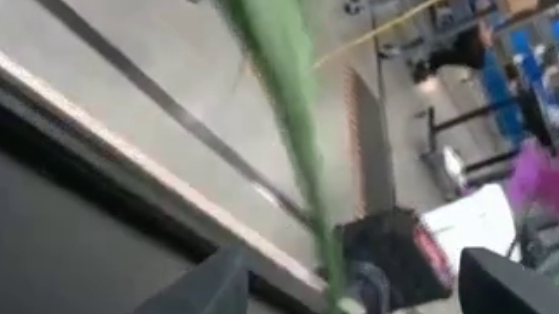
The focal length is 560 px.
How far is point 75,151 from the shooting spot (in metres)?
0.29

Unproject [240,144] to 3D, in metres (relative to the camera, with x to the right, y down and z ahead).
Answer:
(-0.145, -0.045, 2.162)

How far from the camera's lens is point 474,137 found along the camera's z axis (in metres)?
5.45

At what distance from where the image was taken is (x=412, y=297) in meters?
2.50

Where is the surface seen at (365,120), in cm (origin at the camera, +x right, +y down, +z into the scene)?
(53.8, -22.4, 348.9)

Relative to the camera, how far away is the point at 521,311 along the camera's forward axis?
0.08m

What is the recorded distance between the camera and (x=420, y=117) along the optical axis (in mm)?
4747

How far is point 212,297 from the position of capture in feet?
0.26

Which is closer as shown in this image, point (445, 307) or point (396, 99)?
point (445, 307)

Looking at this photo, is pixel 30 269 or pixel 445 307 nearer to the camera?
pixel 30 269

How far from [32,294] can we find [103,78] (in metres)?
1.47

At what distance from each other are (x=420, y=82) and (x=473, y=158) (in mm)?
887

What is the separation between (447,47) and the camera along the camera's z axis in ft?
16.30

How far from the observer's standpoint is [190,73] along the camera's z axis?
2.04m

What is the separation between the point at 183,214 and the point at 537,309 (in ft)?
0.95

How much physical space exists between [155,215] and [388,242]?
206.5 centimetres

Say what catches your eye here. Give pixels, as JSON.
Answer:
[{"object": "green stem", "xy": [285, 80]}]

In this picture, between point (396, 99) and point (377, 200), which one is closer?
point (377, 200)
